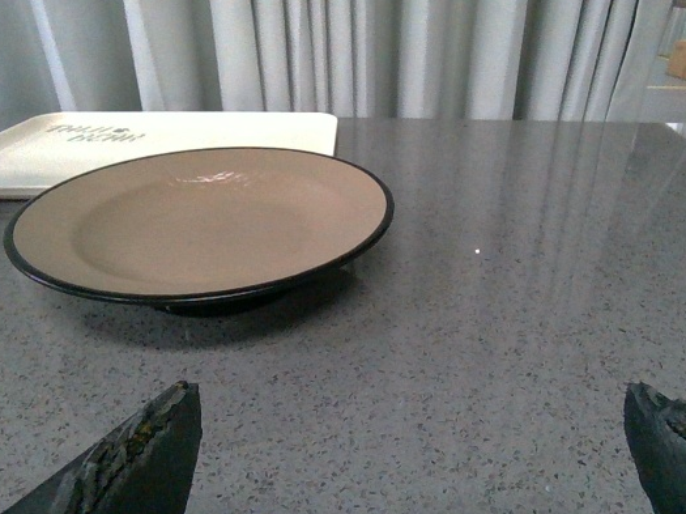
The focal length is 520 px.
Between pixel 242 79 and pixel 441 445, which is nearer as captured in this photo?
pixel 441 445

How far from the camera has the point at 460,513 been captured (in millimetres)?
186

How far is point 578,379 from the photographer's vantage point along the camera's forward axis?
0.251 m

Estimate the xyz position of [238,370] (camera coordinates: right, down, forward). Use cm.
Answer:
(-5.2, 5.7, 25.9)

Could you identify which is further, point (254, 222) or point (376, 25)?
point (376, 25)

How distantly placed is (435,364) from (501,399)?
0.037m

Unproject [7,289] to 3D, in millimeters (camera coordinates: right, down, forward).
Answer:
(-210, 21, 329)

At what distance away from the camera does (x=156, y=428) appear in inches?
3.20

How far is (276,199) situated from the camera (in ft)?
1.286

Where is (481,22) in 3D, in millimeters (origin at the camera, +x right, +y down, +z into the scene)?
(178, -301, 675)

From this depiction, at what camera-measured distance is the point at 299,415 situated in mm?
232

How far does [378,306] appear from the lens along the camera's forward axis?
0.310 m

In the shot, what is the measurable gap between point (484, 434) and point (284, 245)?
178mm

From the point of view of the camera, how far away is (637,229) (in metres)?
0.405

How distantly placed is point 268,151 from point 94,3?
0.454 metres

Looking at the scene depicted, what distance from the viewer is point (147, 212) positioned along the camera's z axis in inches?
14.73

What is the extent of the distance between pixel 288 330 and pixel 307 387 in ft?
0.159

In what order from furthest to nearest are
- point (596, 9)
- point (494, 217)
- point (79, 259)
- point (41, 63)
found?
point (41, 63) > point (596, 9) > point (494, 217) > point (79, 259)

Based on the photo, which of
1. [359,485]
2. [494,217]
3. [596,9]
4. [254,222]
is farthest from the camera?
[596,9]

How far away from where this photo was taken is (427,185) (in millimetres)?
490

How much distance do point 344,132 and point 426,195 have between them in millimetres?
210

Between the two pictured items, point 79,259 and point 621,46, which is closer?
point 79,259

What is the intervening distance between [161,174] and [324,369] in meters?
0.221
